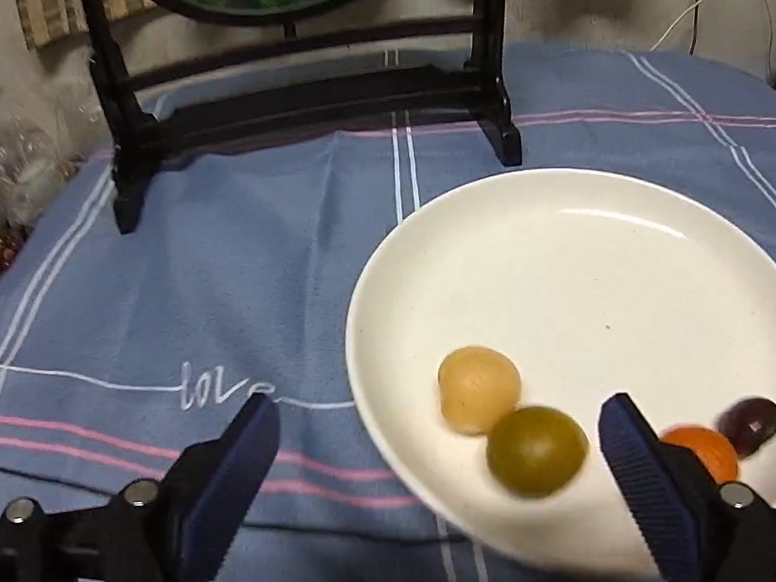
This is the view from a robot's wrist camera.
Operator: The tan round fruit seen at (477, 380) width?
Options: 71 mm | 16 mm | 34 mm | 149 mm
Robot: 34 mm
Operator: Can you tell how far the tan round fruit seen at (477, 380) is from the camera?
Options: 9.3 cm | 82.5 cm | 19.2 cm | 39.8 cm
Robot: 19.2 cm
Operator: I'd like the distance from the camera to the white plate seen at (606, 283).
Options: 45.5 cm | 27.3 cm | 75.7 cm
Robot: 27.3 cm
